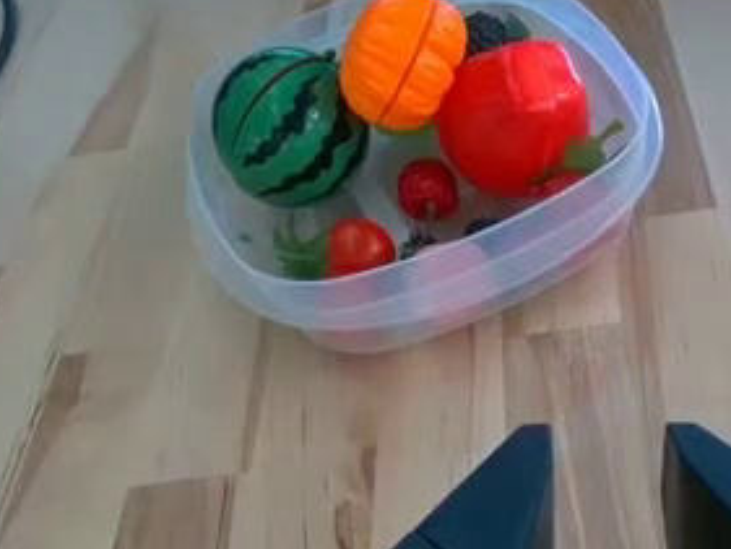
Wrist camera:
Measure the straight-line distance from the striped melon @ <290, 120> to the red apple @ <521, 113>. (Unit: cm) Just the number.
8.3
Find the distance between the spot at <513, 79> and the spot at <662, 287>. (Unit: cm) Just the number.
9.0
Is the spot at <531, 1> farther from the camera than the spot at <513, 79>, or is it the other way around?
spot at <531, 1>
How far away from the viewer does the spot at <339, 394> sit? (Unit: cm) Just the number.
29.8
